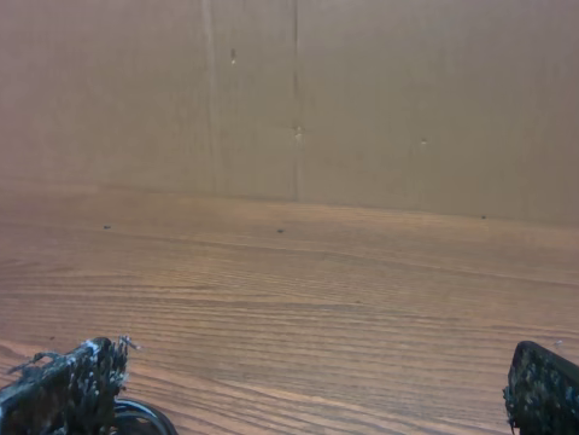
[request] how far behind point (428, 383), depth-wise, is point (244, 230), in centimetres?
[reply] 26.1
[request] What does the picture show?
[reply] A mostly bare wood-grain surface with a plain brown cardboard-like panel behind it, and ragged black gripper fingers at the bottom corners.
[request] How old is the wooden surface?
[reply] The photo can't show how old it is.
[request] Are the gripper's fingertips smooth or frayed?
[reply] Frayed and ragged
